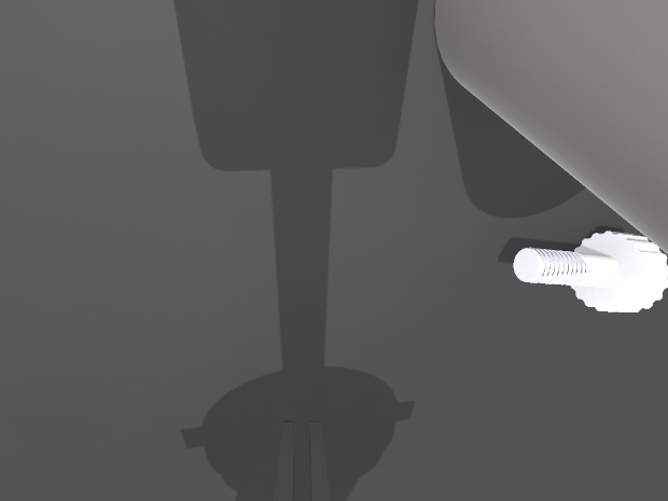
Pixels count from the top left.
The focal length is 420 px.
From the viewpoint of this photo, the bolt located at (613, 270) is 5.0 in away.
The depth of the point at (374, 291) minus the depth of the cylinder located at (635, 109) comes out to 3.5 in.
Between the point at (362, 81) and the point at (394, 316), the one that comes first in depth is the point at (362, 81).
When the point at (65, 447) and the point at (130, 123) are compared by distance to the camera, the closer is the point at (130, 123).
The estimated depth of the point at (219, 393) from the camera is 6.0 in.
Measured from the camera, the point at (517, 281) is 5.8 in away.
